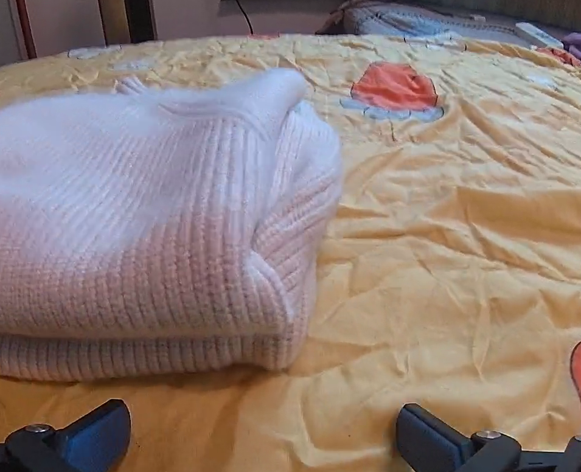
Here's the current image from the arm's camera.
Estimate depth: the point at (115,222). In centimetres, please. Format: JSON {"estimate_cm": 15.2}
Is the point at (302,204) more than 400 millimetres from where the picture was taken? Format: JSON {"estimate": false}
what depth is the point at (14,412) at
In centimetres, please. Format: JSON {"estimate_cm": 14.2}
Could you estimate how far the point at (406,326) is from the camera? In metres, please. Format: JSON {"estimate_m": 0.185}
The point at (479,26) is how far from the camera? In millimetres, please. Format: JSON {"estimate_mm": 1033}
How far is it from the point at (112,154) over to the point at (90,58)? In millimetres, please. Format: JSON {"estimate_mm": 572}
